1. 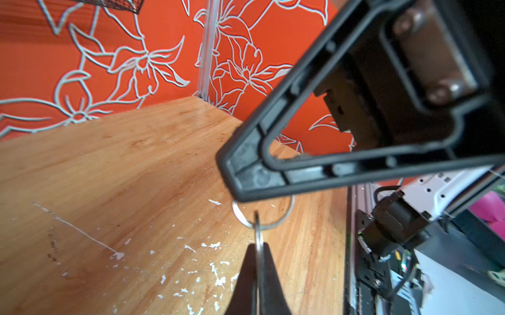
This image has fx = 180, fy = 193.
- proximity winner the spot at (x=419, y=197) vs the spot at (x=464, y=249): spot at (x=419, y=197)
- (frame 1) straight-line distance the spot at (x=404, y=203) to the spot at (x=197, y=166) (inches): 18
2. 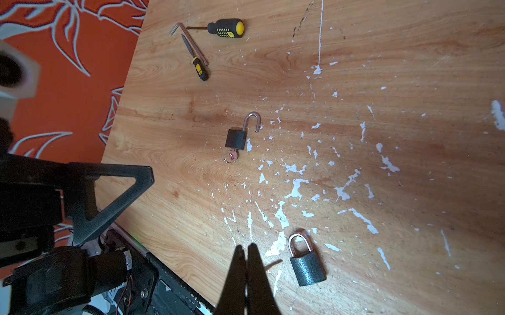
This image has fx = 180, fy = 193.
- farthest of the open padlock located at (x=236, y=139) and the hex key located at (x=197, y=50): hex key
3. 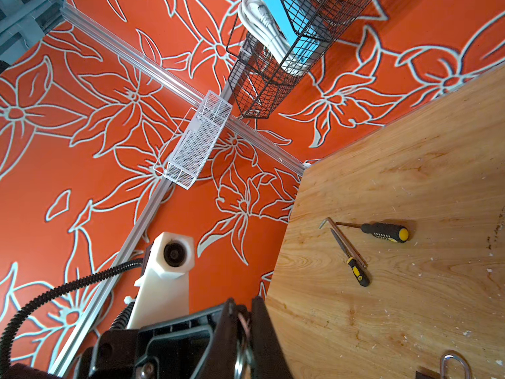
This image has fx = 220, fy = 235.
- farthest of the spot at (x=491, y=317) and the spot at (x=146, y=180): spot at (x=146, y=180)
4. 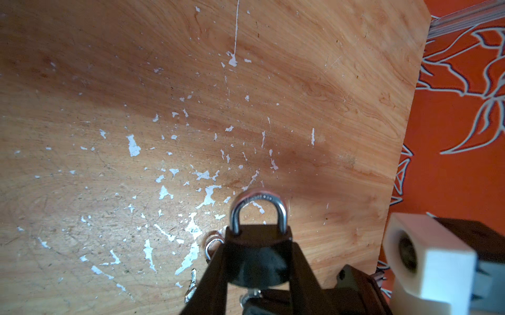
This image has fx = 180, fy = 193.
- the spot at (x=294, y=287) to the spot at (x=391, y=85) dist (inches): 20
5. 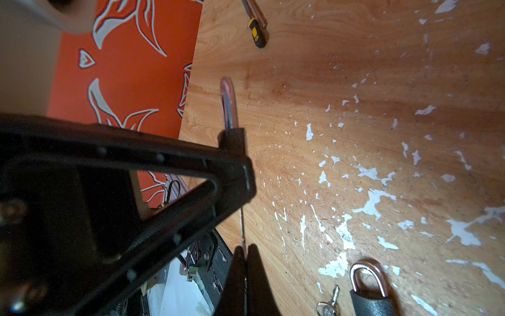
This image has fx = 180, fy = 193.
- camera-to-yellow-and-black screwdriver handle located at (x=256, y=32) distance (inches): 12
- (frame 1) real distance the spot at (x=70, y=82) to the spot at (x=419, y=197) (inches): 31
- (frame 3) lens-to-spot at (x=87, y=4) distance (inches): 25
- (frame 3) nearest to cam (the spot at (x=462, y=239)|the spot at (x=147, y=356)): spot at (x=147, y=356)
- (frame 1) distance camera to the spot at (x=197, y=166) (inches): 18
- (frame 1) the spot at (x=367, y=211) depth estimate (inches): 20
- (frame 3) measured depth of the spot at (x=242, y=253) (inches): 30
